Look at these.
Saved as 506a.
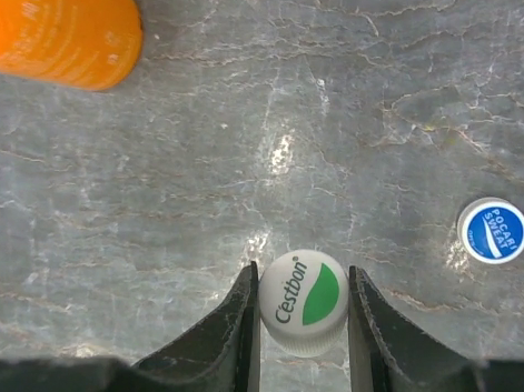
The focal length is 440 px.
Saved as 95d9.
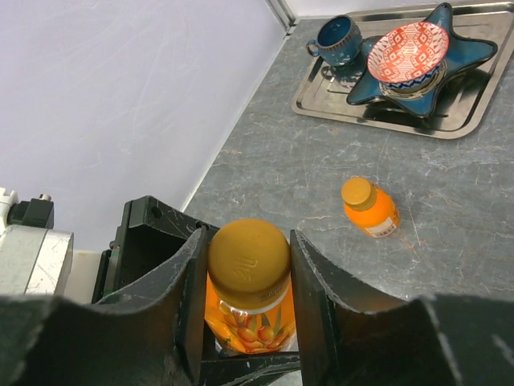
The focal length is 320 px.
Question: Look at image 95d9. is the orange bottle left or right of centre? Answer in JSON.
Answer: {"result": "right"}

